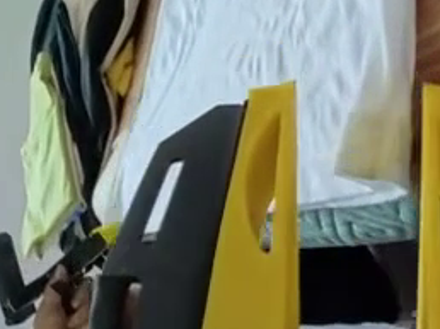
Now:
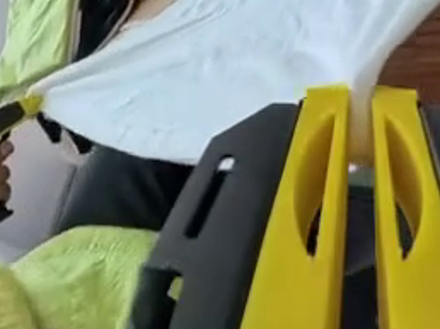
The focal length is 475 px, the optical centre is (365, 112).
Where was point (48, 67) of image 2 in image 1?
[64, 207]
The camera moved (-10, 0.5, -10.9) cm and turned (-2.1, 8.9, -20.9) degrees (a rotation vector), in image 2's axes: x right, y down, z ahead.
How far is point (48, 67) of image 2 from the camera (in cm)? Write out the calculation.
In image 1: (64, 207)
Lens distortion: too large to triangulate
Estimated depth ≈ 81.6 cm
